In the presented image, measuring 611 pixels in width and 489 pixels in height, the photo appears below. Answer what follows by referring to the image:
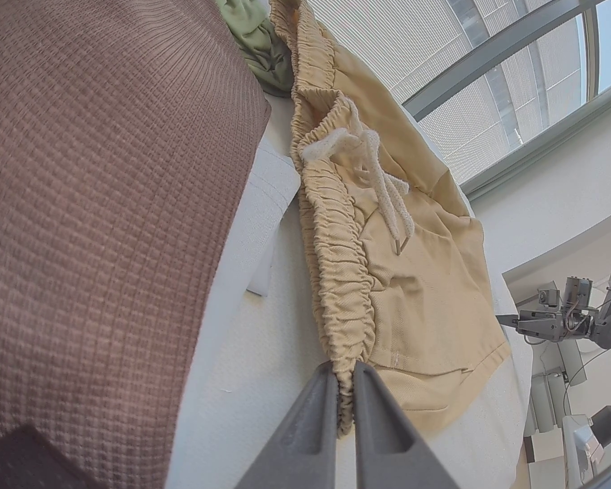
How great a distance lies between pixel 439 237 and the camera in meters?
0.24

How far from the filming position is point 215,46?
10.3 centimetres

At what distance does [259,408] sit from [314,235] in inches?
2.85

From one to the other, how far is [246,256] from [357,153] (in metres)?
0.09

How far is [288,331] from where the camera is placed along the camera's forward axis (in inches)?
3.62

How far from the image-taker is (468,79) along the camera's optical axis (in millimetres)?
955

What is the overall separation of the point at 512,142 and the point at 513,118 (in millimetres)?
257

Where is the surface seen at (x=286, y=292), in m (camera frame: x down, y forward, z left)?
(0.021, 0.101, 0.009)

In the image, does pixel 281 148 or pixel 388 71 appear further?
pixel 388 71

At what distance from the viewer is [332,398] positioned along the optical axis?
0.210 feet

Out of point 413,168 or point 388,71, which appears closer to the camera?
point 413,168

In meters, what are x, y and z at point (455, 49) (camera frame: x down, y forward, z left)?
(-1.122, 0.887, -0.804)

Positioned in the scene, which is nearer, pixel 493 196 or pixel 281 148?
pixel 281 148

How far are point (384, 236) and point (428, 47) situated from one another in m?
1.44

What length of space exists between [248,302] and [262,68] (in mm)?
178

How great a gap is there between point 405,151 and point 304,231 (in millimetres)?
147

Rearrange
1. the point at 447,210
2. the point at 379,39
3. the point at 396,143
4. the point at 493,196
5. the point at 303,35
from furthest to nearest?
the point at 493,196 > the point at 379,39 > the point at 447,210 > the point at 396,143 > the point at 303,35

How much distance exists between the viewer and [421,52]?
0.93m

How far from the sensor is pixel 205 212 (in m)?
0.07

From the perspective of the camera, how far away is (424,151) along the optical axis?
200 millimetres

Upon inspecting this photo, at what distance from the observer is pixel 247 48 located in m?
0.15

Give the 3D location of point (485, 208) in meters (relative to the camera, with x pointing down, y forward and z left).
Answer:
(-0.335, 1.687, -1.608)

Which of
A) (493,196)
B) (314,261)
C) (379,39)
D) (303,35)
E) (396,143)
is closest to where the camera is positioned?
(314,261)
